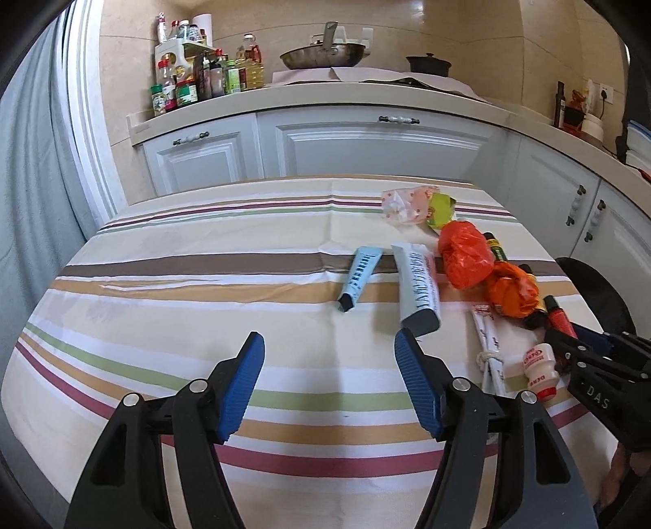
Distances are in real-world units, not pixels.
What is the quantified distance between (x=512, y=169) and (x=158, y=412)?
0.967 meters

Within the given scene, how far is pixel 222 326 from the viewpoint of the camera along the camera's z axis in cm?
17.9

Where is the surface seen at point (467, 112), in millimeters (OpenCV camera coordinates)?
(413, -482, 546)

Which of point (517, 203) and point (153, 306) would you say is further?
point (517, 203)

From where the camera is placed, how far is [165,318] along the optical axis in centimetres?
18.2

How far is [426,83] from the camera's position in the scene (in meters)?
0.533

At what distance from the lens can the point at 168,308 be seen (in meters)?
0.191

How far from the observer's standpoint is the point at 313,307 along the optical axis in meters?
0.192

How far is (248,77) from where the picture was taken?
68.9 centimetres

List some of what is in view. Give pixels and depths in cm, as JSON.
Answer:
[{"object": "white tube", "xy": [419, 289], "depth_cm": 16.4}]

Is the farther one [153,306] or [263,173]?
[263,173]

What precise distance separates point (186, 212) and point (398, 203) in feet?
1.032

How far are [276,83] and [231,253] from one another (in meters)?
0.621

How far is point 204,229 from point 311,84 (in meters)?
0.491

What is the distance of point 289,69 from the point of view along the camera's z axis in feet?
2.377

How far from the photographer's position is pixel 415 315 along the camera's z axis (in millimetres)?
152

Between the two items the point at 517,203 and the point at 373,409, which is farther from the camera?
the point at 517,203

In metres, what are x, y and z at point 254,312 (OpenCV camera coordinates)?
(-0.059, 0.031, 0.190)
